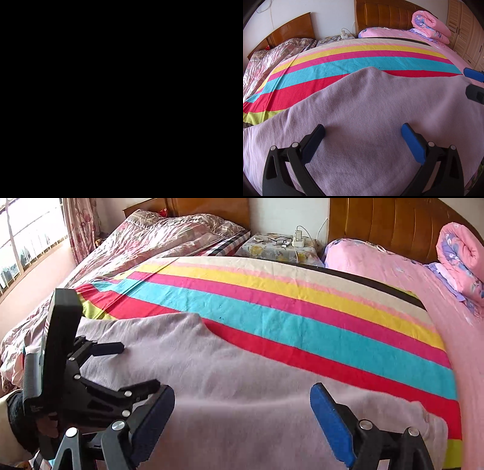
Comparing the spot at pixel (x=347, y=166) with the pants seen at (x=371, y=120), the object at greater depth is the pants seen at (x=371, y=120).
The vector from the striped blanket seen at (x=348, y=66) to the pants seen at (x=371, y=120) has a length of 9.8 cm.
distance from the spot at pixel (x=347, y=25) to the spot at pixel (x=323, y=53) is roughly 121.4 cm
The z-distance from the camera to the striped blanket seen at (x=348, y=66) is 14.8 cm.
